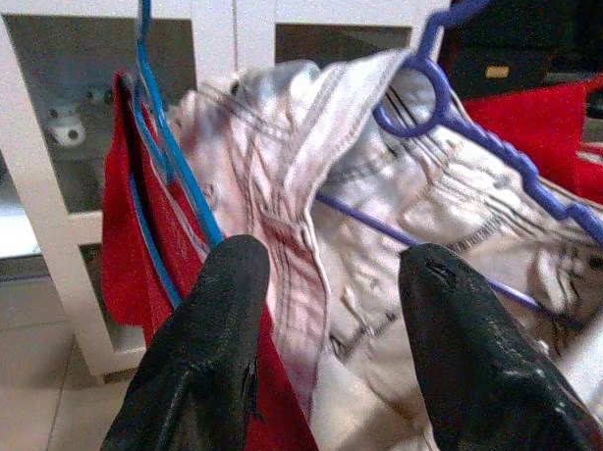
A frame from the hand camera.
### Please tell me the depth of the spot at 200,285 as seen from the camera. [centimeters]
7.6 centimeters.

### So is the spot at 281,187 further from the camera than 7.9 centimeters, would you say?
Yes.

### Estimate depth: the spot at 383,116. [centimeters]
21.5 centimeters.

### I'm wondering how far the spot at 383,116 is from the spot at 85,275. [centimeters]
72.4 centimeters.

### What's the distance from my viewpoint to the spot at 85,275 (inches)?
29.9 inches.

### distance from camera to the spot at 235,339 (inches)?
2.6 inches.

